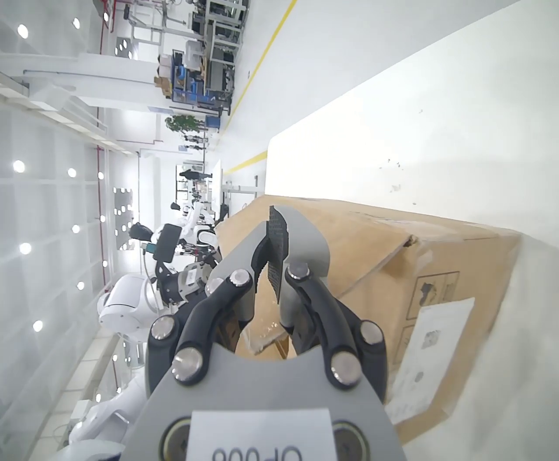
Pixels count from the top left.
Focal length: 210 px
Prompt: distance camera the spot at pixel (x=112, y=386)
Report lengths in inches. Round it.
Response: 228

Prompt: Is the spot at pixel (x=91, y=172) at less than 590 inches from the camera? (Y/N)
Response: Y

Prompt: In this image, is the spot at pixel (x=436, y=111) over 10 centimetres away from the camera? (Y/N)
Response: Y

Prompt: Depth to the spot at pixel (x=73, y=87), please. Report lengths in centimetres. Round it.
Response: 472

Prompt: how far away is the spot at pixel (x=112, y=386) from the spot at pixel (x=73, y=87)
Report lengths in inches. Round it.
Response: 325

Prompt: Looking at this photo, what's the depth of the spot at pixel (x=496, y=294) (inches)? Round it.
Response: 7

